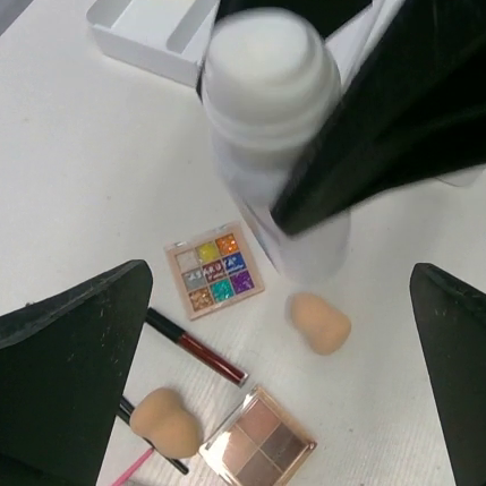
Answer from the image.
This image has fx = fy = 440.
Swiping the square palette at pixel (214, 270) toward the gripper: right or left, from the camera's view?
right
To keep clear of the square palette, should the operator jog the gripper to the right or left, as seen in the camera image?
right
